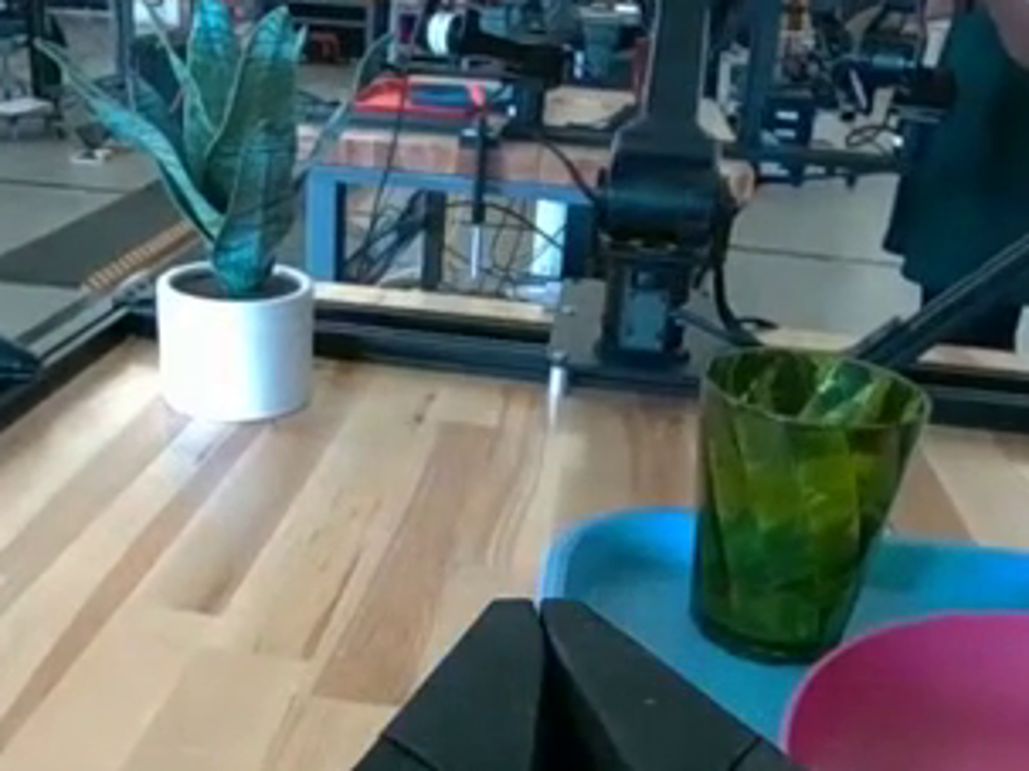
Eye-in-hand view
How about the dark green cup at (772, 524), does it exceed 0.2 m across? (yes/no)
no
